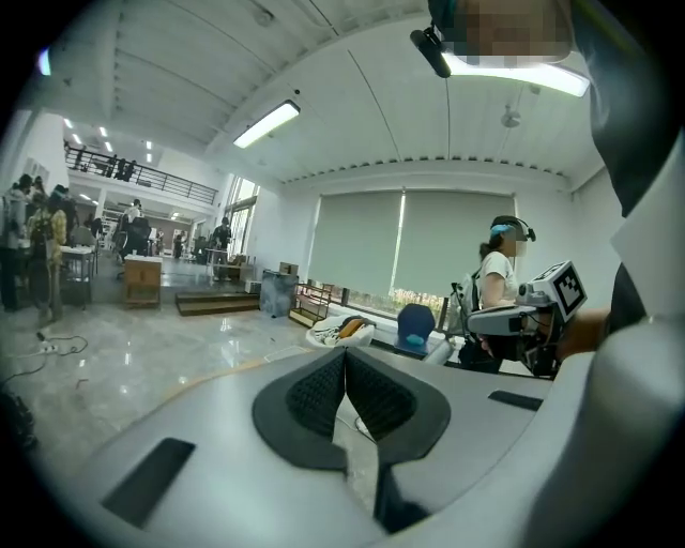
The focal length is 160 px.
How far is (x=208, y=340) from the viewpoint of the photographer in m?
1.537

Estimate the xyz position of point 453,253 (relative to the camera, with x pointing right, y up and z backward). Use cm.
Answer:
(159.4, 25.2, -205.9)

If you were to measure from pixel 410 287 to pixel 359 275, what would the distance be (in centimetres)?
88.7

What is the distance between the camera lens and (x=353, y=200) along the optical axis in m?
2.883

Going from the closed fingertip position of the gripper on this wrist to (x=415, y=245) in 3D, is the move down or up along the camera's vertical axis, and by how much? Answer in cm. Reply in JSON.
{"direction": "up", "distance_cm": 43.7}

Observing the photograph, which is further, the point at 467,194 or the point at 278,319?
the point at 278,319

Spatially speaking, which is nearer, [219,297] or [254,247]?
[219,297]

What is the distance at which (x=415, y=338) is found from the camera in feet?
5.335

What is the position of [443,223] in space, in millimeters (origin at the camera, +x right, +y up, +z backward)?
(1500, 705, -2125)

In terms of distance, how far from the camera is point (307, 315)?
2.870 meters

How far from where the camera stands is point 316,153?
2.325 meters

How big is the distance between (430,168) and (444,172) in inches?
8.41

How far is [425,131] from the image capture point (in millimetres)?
1469

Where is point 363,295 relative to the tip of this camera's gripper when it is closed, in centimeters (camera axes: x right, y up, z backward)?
(37.4, -40.5, -278.4)

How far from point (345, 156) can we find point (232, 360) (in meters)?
3.188

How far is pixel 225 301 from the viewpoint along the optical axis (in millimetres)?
2670

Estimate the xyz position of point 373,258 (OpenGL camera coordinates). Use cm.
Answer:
(51.7, 20.5, -268.9)

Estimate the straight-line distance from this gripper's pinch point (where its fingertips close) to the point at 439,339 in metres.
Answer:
2.448

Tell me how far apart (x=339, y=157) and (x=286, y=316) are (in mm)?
3009

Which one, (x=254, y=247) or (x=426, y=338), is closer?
(x=426, y=338)

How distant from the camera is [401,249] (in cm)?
244.7

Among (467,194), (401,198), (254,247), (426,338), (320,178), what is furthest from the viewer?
(254,247)

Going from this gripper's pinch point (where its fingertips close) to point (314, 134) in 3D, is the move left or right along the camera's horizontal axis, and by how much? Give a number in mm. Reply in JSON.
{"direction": "left", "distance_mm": 402}

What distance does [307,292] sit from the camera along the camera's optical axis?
324.3 centimetres

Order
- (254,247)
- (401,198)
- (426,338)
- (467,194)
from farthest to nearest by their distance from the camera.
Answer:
(254,247), (401,198), (467,194), (426,338)

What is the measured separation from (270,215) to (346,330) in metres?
3.481

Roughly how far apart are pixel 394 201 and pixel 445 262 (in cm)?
127.6
